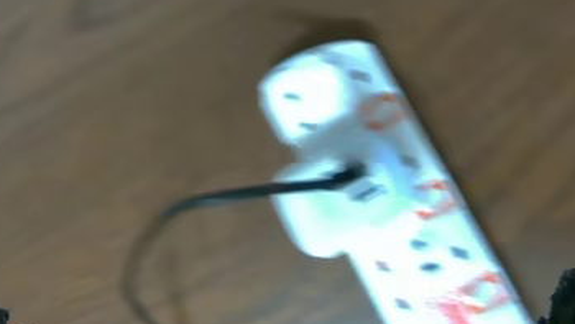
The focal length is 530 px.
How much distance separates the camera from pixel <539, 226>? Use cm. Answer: Approximately 30 cm
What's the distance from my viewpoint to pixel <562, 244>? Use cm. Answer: Approximately 29 cm
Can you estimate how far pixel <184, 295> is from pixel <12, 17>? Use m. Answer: Approximately 0.25 m
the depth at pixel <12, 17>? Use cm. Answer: Approximately 39 cm
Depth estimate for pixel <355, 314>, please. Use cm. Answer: Approximately 33 cm
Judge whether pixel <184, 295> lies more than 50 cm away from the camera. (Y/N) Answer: N
